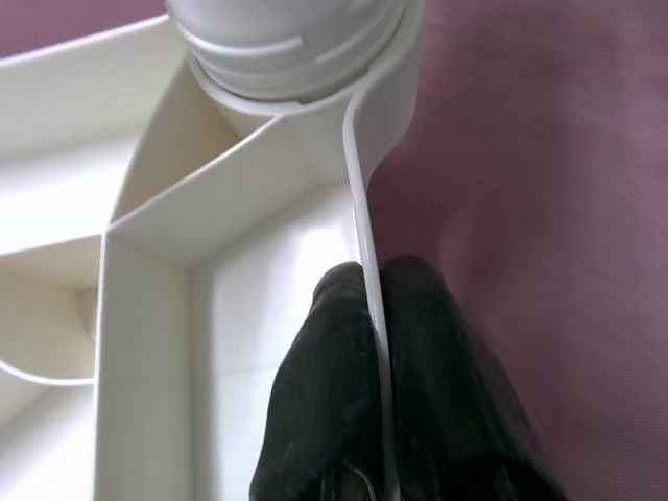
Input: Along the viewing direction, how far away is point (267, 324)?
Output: The camera is 136 millimeters from point (267, 324).
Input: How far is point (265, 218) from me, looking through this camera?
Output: The camera is 144 millimeters from point (265, 218).
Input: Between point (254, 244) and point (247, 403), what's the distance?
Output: They're about 51 millimeters apart.
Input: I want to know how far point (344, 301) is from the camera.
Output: Looks like 69 millimeters.
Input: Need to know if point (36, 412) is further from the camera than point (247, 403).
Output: Yes
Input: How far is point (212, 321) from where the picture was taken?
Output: Roughly 142 millimeters from the viewpoint.
